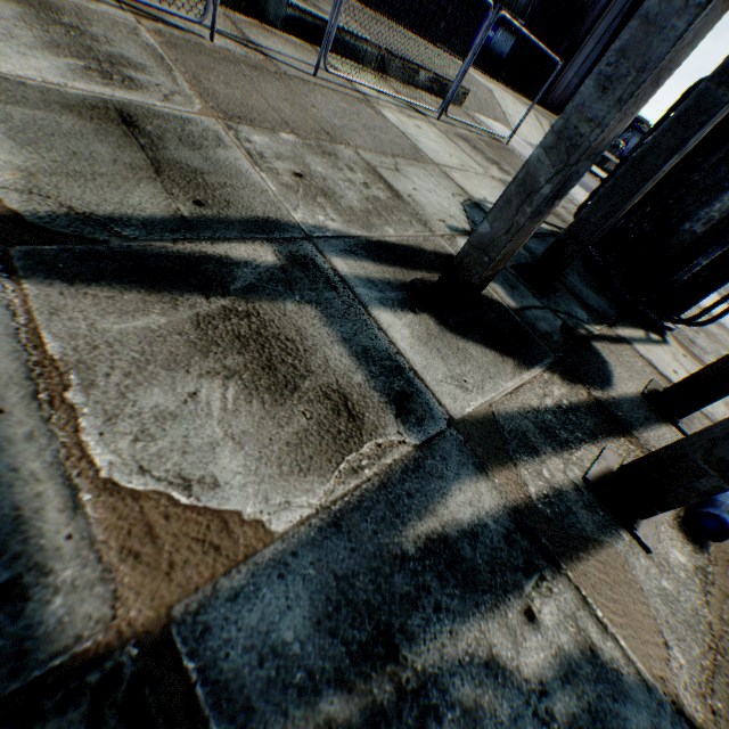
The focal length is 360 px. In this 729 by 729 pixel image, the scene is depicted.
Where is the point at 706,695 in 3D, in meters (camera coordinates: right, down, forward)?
(1.92, 1.86, 2.05)

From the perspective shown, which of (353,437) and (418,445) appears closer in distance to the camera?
(353,437)

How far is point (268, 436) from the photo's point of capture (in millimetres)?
1854

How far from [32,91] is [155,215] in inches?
59.2

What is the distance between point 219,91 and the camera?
4242 millimetres

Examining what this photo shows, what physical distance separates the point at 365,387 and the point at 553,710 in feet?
5.87

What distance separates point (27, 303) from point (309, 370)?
140 cm

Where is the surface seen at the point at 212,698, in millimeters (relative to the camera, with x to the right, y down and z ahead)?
(-500, 1099, 1198)

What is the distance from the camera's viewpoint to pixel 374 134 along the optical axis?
19.2 feet

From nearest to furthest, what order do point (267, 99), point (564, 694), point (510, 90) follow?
point (564, 694), point (267, 99), point (510, 90)

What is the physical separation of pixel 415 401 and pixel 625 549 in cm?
176

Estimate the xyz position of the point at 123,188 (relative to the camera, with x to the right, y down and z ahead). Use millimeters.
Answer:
(-1665, -1216, 2520)

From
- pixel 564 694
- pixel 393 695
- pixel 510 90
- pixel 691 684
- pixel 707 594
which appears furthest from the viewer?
pixel 510 90

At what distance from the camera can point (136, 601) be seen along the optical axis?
1.26 m

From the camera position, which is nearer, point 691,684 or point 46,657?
point 46,657

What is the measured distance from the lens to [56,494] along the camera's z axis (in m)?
1.34

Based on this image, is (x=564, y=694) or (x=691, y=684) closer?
(x=564, y=694)

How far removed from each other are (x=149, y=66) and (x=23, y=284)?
3497 mm

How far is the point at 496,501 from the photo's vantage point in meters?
2.25

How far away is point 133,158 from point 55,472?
2479 millimetres

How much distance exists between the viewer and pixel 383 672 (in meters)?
1.45

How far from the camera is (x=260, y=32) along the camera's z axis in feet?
22.0

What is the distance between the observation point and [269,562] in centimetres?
151
